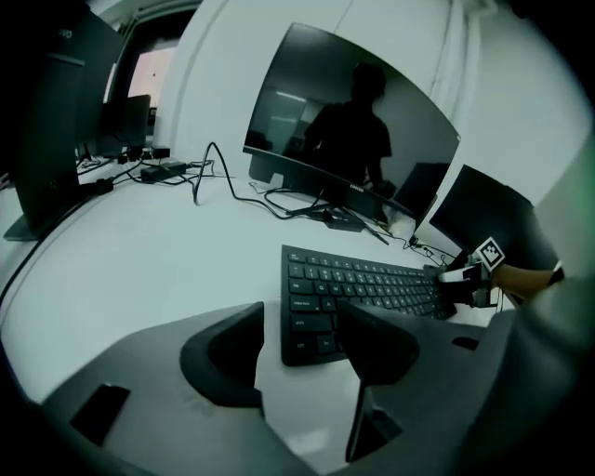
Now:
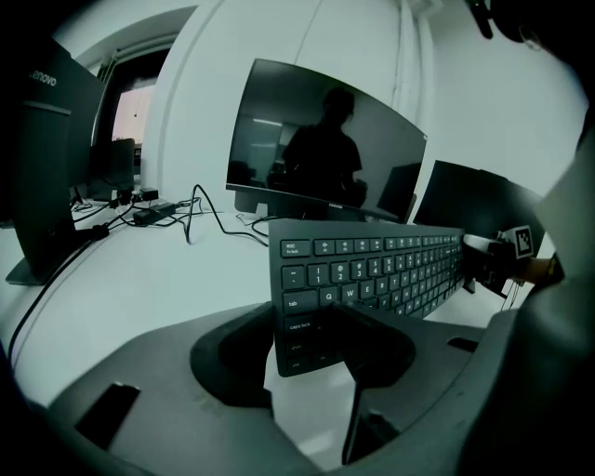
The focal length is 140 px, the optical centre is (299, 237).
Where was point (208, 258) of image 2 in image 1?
[215, 222]
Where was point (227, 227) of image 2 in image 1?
[238, 192]
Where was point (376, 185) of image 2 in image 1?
[401, 176]
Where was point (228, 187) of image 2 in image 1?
[245, 149]
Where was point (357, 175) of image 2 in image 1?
[384, 162]
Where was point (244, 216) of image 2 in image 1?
[258, 184]
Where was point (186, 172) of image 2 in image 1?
[201, 133]
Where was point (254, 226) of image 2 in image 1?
[267, 196]
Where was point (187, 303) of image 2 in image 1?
[186, 266]
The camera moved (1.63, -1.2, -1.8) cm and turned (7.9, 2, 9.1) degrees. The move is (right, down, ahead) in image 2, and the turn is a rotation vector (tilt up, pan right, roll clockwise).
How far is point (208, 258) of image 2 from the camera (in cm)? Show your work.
In image 1: (215, 222)
Lens distortion: too large to triangulate
Depth by eye ≈ 23.1 cm
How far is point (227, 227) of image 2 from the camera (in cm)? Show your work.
In image 1: (238, 192)
Lens distortion: small
Without the rotation = (238, 192) rotated by (-7.9, -2, -9.1) degrees = (229, 222)
Disparity in y = 222 - 227 = -5 px, too small to triangulate
Depth by eye ≈ 36.4 cm
